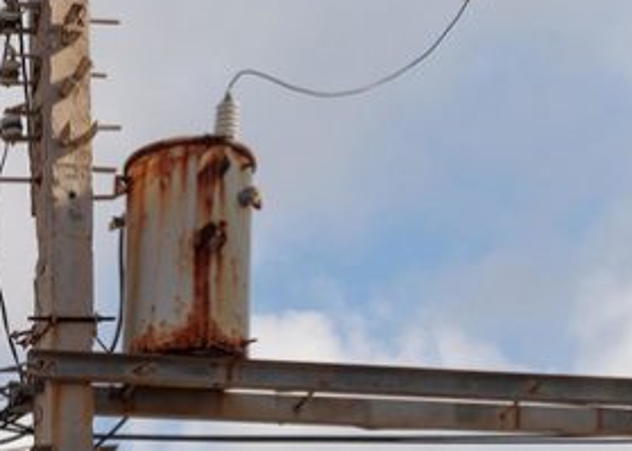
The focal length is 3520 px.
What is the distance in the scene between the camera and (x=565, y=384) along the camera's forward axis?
13.7 metres

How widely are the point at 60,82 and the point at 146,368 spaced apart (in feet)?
4.76

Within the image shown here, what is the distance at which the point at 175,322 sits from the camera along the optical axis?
1339cm

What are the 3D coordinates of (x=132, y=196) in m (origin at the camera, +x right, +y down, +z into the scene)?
(-0.71, -0.11, 13.73)

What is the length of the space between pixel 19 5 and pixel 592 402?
2.97 metres

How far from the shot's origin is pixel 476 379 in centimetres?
1367

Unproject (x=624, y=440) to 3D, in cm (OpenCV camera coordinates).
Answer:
(120, 84, 1378)

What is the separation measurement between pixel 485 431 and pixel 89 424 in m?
1.57

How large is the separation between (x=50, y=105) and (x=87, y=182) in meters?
0.37

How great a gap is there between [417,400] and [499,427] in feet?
1.23

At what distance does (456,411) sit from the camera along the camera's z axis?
45.1 feet

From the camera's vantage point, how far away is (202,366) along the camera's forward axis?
1339cm

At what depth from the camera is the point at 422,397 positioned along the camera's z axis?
13.6 meters

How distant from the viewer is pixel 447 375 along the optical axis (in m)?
13.7

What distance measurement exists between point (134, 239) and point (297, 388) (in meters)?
0.86

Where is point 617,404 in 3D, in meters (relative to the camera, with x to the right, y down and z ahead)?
(1.17, 0.69, 13.63)

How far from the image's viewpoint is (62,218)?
547 inches

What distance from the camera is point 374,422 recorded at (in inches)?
537
